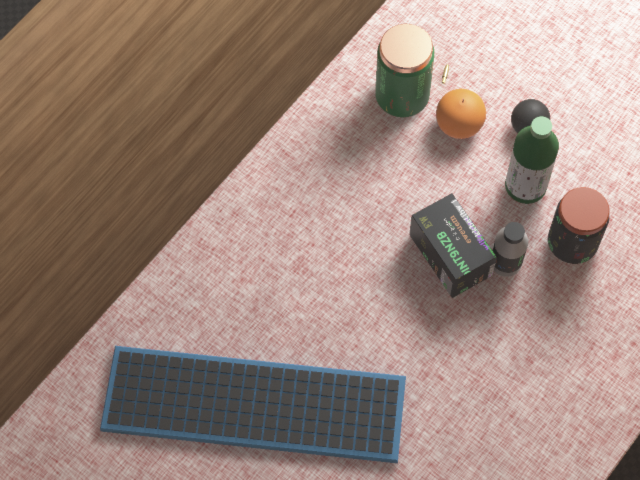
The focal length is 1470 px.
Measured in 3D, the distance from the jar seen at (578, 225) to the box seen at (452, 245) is 0.19 m.
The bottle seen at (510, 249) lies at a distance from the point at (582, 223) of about 0.11 m.
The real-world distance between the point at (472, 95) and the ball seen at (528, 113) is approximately 0.09 m.
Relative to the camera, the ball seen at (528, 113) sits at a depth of 2.28 m.
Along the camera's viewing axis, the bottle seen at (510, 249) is 2.15 m out.
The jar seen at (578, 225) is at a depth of 2.13 m.
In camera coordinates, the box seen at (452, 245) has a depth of 2.17 m.
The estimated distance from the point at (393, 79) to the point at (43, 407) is 0.72 m.
